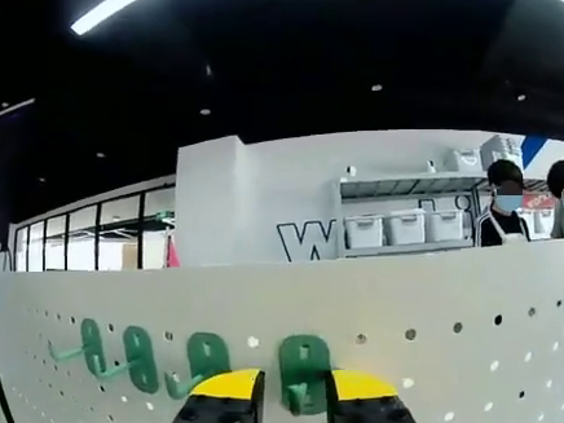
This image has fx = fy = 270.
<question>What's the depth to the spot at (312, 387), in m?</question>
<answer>0.112 m</answer>
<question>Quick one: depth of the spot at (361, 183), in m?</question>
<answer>2.145 m</answer>
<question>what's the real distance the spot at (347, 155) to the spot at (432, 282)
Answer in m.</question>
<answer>2.724 m</answer>
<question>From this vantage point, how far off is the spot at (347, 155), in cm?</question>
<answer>270.2 cm</answer>
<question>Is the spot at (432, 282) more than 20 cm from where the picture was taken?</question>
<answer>No</answer>
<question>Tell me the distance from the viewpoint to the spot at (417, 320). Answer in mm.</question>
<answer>111 mm</answer>
